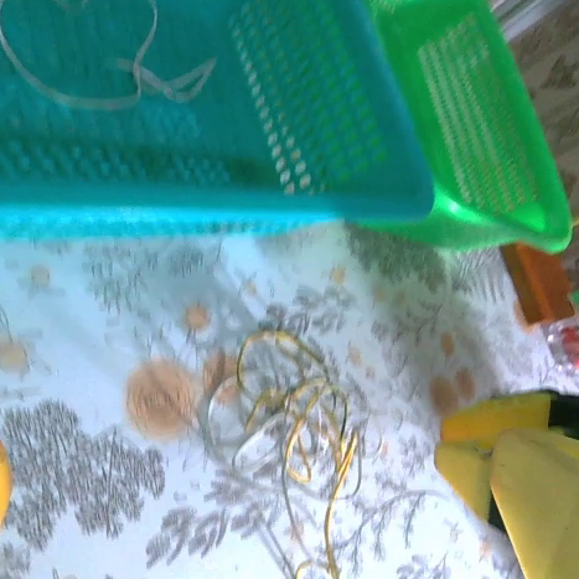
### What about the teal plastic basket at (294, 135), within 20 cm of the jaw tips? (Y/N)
N

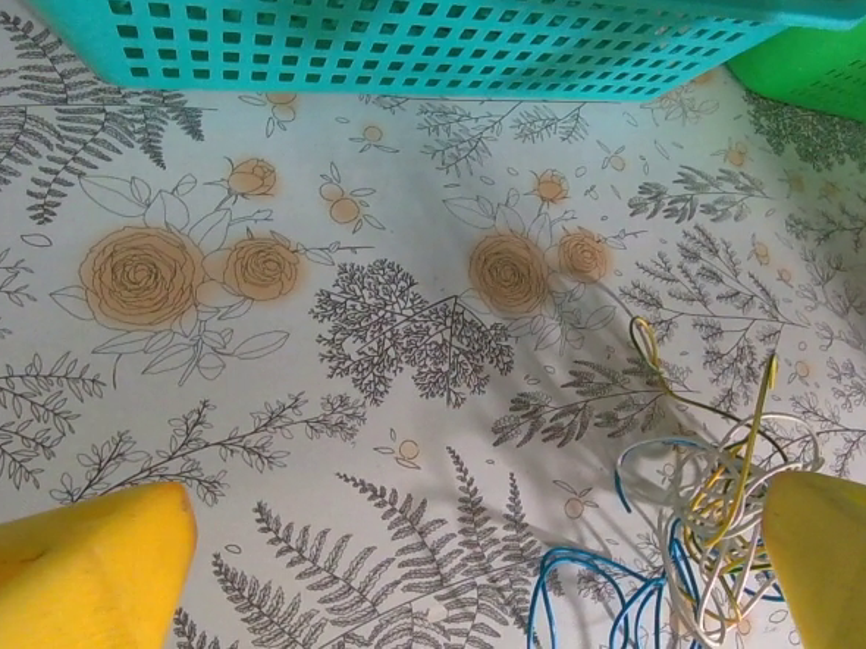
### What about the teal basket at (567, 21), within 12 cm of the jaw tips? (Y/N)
N

